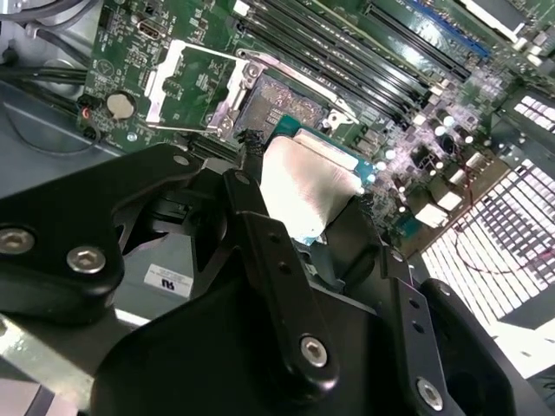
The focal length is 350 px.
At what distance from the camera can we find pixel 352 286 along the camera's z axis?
0.399 feet

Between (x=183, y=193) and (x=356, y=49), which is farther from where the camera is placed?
(x=356, y=49)

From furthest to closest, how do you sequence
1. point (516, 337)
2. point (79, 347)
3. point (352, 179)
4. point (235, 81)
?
point (235, 81)
point (516, 337)
point (352, 179)
point (79, 347)

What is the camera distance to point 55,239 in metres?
0.061

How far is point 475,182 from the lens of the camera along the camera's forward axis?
278mm

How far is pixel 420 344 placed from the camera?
0.078m

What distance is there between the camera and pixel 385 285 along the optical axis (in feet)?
0.330

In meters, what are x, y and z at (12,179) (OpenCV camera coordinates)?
(-0.170, -0.017, 0.219)

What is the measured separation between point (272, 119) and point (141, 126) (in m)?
0.107

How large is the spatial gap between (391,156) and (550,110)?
10.7 cm

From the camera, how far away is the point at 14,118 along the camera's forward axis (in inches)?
10.14

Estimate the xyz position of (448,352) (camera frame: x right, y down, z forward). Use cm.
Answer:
(4.9, 4.2, 9.7)

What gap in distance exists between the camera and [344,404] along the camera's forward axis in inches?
2.45

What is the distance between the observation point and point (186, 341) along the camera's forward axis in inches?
2.37

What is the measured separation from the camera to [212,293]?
0.073 meters

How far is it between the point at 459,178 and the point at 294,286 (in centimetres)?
25.8

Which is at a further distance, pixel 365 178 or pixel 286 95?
pixel 286 95

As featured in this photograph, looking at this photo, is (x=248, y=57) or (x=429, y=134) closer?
(x=248, y=57)

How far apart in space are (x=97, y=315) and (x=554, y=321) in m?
0.217

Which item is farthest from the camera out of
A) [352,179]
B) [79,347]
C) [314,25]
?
[314,25]

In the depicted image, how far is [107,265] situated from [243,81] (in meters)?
0.215

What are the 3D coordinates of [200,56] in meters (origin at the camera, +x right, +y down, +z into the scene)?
(-0.054, -0.108, 0.247)

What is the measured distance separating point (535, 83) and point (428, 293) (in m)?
0.193
